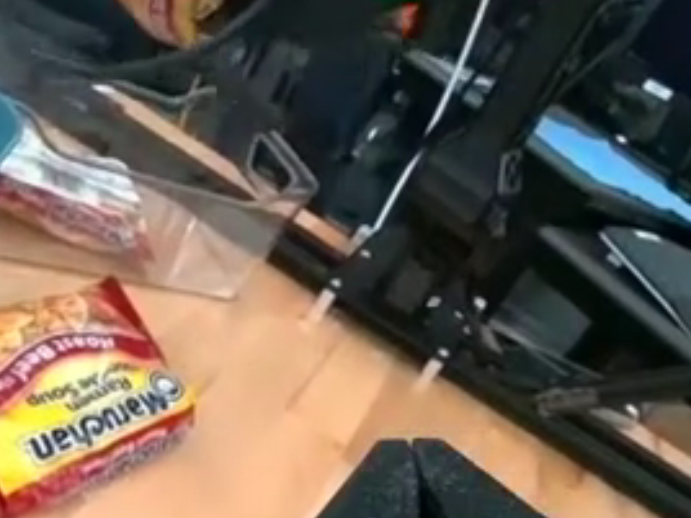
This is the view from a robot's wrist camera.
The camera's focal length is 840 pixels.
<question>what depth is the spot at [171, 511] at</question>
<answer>0.413 m</answer>
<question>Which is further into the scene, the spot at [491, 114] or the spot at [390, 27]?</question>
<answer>the spot at [491, 114]</answer>
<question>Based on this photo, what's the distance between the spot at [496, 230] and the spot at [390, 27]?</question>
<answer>0.351 m</answer>
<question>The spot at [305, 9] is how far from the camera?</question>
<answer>0.376 m</answer>
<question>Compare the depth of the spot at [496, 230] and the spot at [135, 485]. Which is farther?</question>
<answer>the spot at [496, 230]</answer>
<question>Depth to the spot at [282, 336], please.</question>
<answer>0.635 m</answer>
